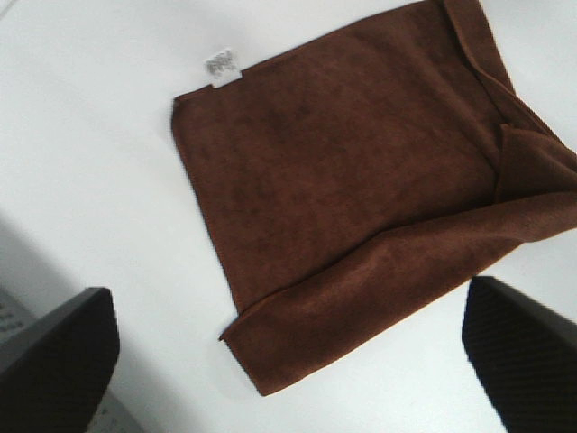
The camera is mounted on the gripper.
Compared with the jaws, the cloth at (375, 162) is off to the right.
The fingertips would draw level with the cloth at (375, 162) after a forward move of 10.1 inches.
